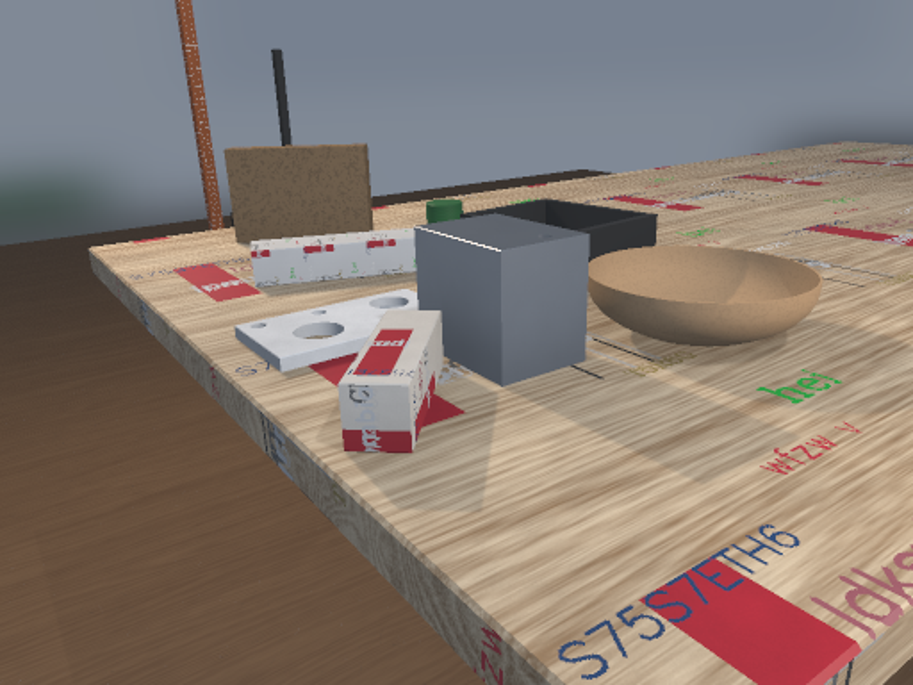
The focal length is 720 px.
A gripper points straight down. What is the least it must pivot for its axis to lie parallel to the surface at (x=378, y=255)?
0 degrees

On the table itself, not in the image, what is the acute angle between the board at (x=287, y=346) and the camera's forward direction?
55 degrees

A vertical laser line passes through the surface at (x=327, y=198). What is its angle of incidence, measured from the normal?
90 degrees

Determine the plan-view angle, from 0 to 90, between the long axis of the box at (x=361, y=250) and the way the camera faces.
76 degrees

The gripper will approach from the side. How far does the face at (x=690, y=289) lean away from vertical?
56 degrees

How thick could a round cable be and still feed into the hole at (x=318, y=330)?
3.4 centimetres

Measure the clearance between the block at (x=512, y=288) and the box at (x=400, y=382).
0.9 centimetres

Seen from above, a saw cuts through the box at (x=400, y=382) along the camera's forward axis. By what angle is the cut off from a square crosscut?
83 degrees

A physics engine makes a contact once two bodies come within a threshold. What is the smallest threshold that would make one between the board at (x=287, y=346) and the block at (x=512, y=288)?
1.3 centimetres

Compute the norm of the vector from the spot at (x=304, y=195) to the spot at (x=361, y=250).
17.3 centimetres

